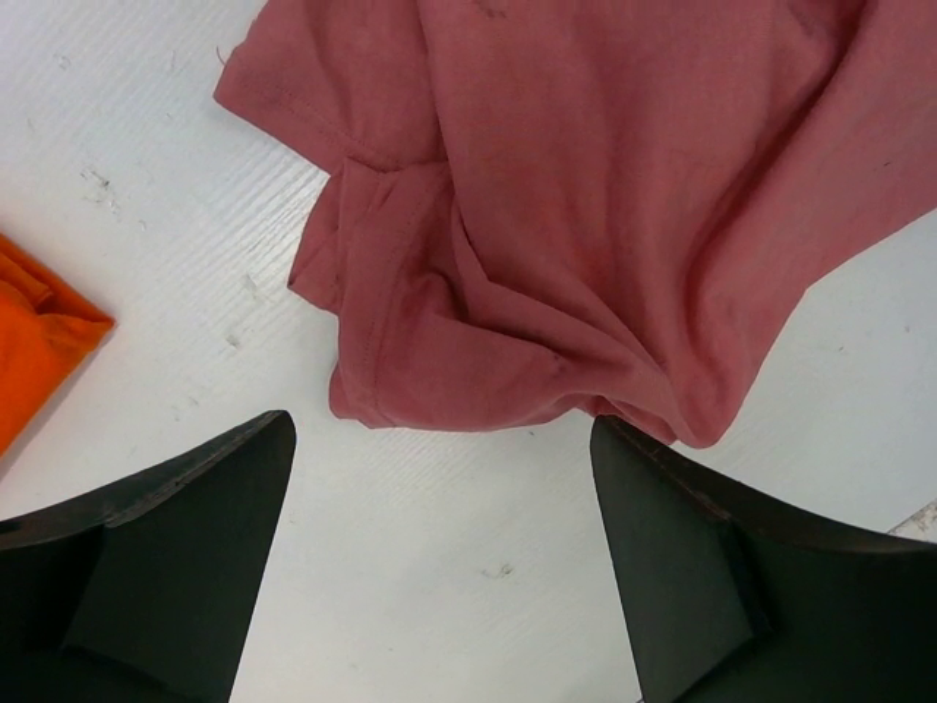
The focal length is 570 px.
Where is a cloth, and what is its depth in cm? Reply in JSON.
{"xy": [583, 205], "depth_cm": 22.2}
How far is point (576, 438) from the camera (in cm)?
29.9
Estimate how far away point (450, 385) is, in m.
0.23
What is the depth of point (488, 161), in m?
0.22
